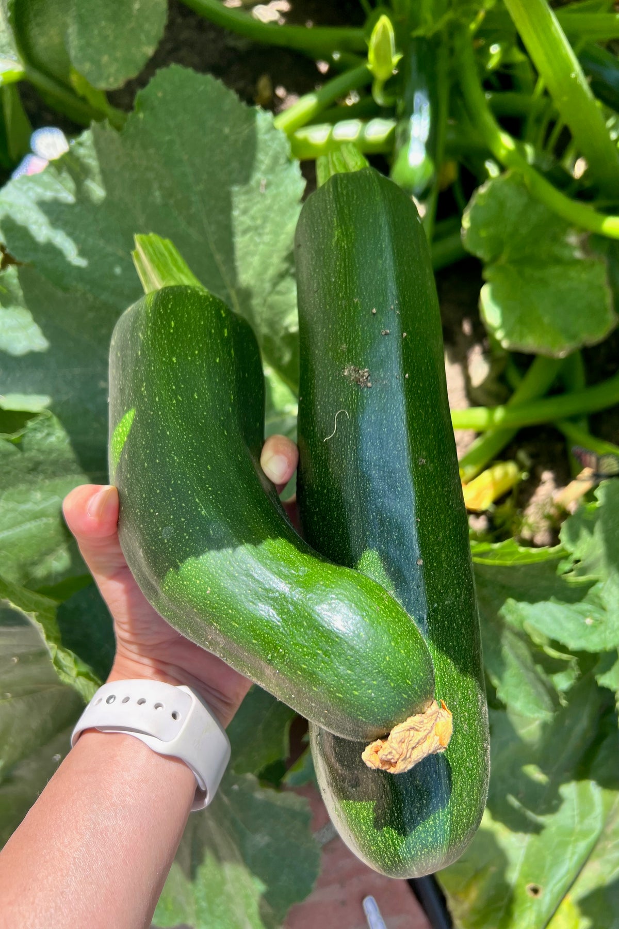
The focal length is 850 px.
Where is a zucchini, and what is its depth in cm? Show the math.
Location: (390, 502)
Edges: (351, 174), (429, 870)
Span in the image = √((429 − 351)² + (870 − 174)²) = 700 px
Real span ≈ 26.8 cm
Distance from the camera = focal length × real span / span in the image = 850 × 26.8 / 700 = 32.5 cm
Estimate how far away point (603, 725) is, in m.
0.455
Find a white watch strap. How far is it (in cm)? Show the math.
Location: (163, 726)
Edges: (97, 691), (228, 760)
Span in the image = √((228 − 97)² + (760 − 691)²) = 148 px
Real span ≈ 5.9 cm
Distance from the camera = focal length × real span / span in the image = 850 × 5.9 / 148 = 33.9 cm
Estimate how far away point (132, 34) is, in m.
0.389
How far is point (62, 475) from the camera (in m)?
0.379
